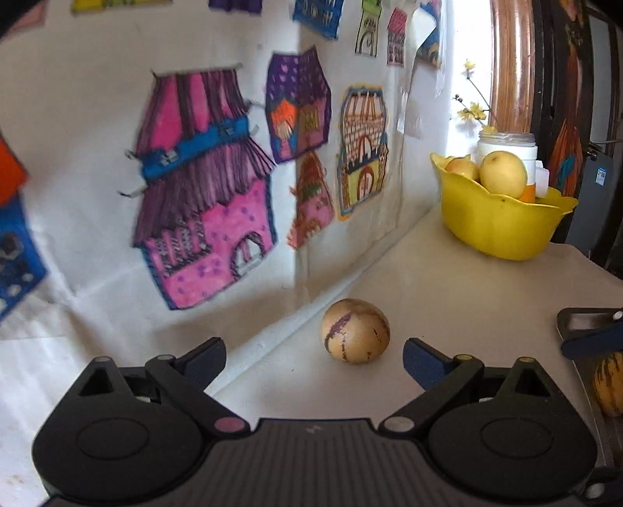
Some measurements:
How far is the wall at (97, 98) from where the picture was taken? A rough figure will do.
7 centimetres
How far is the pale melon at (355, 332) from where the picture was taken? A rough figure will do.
19 centimetres
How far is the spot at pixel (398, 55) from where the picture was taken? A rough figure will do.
20 centimetres
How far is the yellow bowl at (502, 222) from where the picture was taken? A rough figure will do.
27 centimetres
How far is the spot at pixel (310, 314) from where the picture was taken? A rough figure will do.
24 centimetres
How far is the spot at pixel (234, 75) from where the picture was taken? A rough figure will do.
10 centimetres
